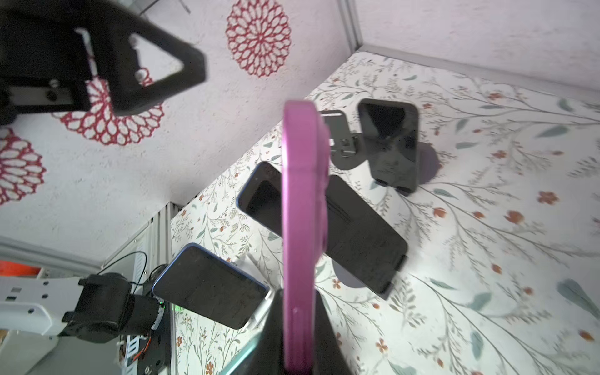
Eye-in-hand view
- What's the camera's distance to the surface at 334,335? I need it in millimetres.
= 67
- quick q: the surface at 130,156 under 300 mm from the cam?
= nope
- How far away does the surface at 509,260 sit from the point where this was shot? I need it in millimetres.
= 232
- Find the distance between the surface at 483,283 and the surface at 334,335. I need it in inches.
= 10.3
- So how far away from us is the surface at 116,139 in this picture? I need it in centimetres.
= 51.2
